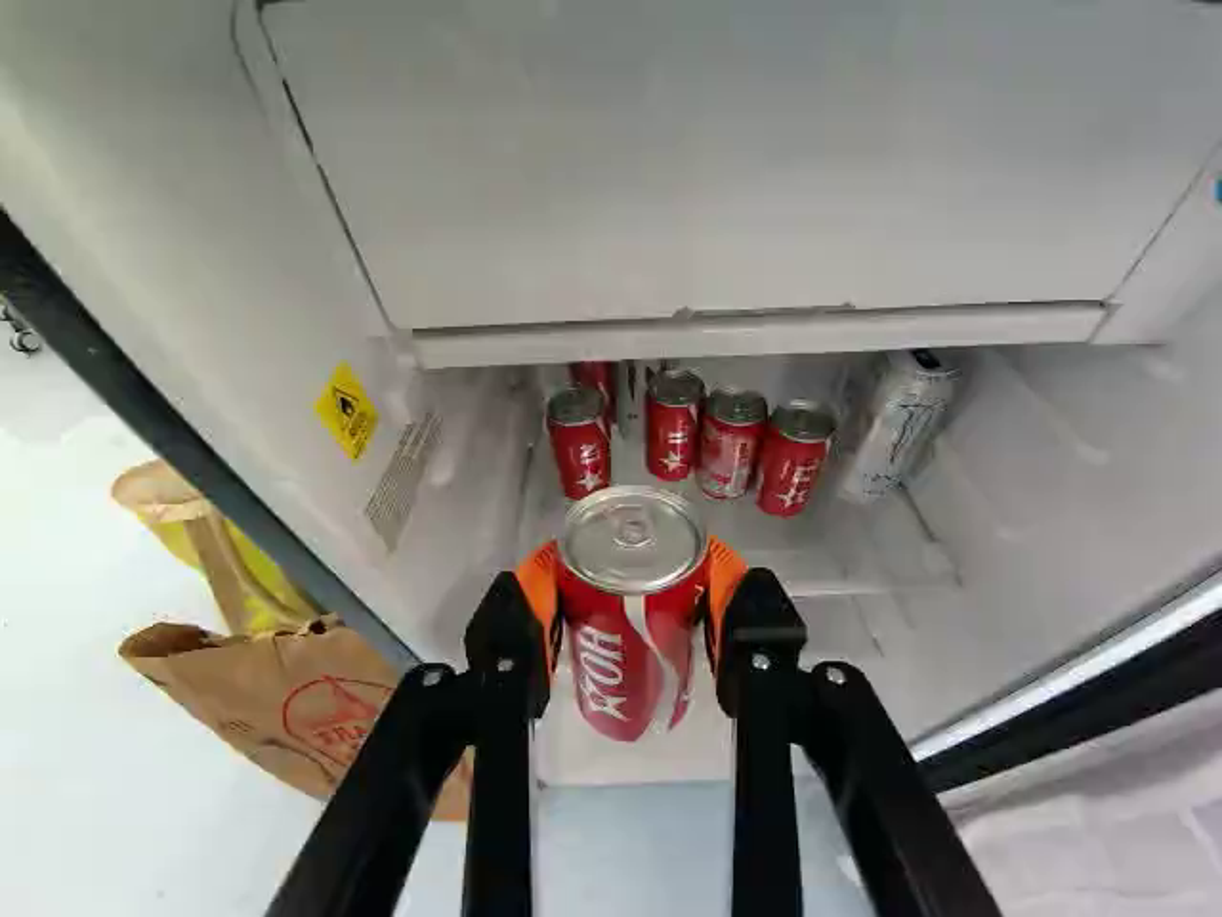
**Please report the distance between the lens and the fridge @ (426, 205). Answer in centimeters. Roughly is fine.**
16

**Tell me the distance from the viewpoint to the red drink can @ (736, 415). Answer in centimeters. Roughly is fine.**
38

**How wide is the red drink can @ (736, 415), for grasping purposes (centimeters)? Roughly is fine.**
5

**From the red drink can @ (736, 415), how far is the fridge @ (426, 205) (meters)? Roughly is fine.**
0.28

